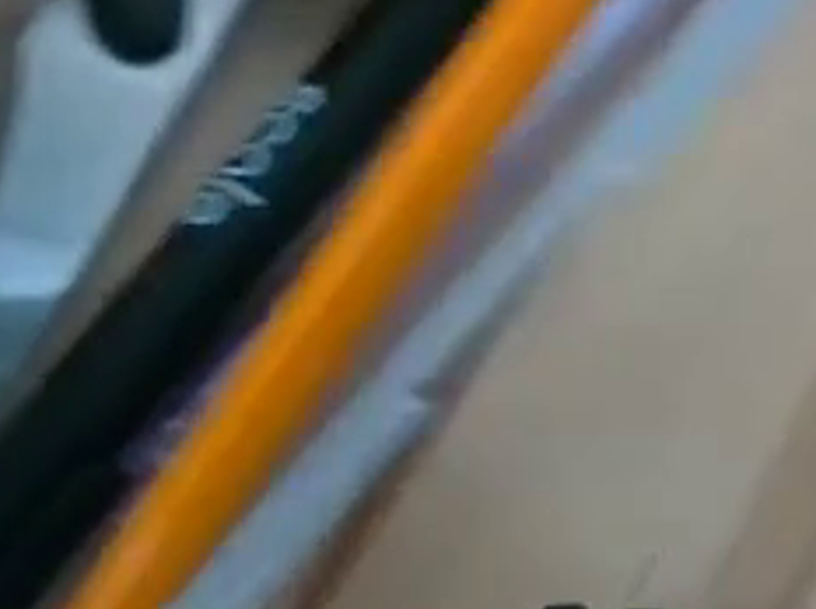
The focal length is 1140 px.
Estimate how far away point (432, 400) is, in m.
0.131
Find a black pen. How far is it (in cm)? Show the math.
Location: (148, 348)
Edge pixels: (130, 282), (215, 354)
Span in pixels = √((215 - 130)² + (354 - 282)²) = 111 px
Physical span ≈ 1.1 cm
Depth = focal length × physical span / span in pixels = 1140 × 1.1 / 111 = 11.3 cm
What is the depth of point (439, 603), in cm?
12.8
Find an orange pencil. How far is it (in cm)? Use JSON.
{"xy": [295, 362], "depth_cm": 10.9}
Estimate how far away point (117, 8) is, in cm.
11.9
